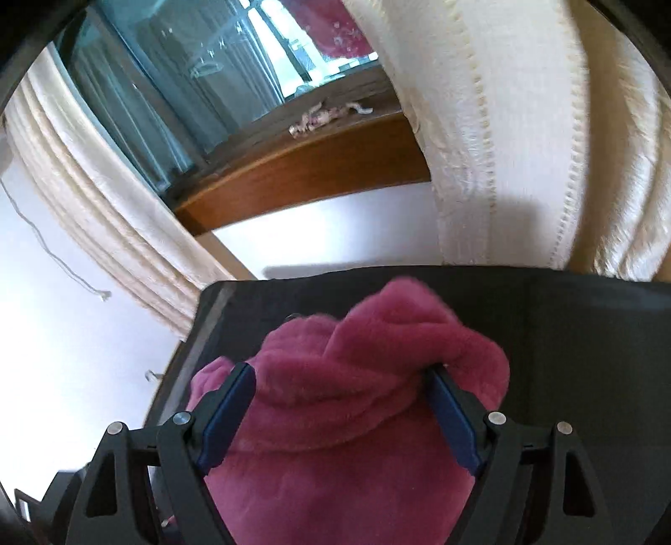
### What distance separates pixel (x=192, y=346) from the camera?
Depth: 452 mm.

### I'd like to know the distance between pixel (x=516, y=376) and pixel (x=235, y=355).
roughly 394 mm

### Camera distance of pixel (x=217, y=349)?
Maybe 419 mm.

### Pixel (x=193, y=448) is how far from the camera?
60 mm, roughly.

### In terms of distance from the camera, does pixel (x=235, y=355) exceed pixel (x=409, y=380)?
Yes.

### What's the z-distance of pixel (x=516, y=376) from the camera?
Looks like 211 mm.

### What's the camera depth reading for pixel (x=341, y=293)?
Roughly 371 mm.

